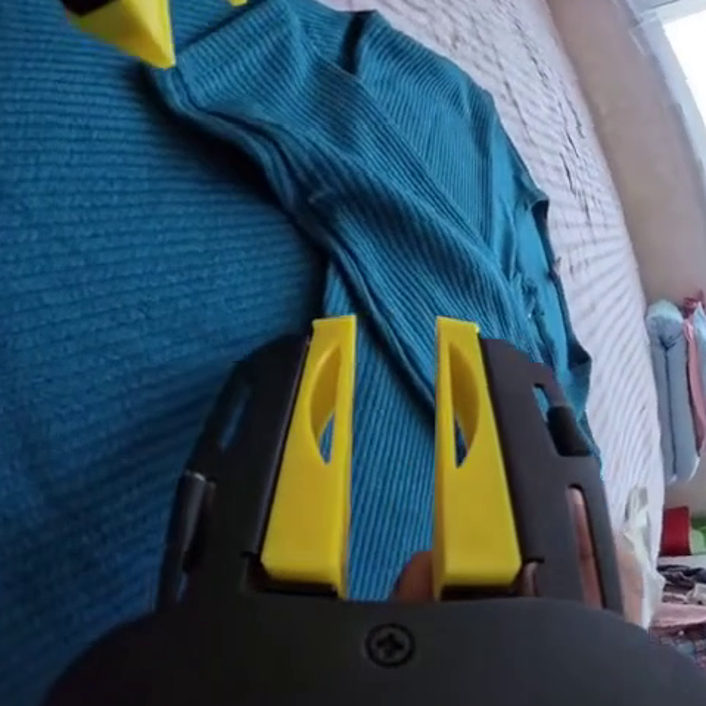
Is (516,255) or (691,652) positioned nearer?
(516,255)

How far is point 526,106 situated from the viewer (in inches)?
32.55

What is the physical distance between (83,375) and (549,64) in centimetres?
178.1

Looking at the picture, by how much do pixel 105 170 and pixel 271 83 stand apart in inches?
5.80

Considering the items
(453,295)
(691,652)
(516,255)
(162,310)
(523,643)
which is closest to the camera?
(523,643)

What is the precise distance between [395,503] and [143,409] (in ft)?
0.606

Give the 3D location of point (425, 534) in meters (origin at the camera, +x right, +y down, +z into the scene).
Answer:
(0.054, 0.143, 0.308)

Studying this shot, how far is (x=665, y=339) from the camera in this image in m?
1.574

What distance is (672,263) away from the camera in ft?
6.319

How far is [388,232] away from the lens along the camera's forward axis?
0.995 feet

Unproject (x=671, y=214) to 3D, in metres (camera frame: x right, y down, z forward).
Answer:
(1.819, -0.783, 1.857)

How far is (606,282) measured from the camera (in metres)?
1.065

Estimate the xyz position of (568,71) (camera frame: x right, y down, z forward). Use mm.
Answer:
(1061, -1418, 1614)

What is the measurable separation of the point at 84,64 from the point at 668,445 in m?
2.257

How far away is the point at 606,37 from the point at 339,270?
2.765 m

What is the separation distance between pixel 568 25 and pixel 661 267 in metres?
1.614

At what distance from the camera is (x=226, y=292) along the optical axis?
8.63 inches

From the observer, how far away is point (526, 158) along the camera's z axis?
2.358 feet

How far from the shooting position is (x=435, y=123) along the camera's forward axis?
415 millimetres

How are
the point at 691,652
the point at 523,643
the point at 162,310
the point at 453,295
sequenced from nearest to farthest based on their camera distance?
the point at 523,643
the point at 162,310
the point at 453,295
the point at 691,652

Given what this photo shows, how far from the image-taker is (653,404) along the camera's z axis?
136.9cm

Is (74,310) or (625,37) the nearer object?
(74,310)

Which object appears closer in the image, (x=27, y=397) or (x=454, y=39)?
(x=27, y=397)
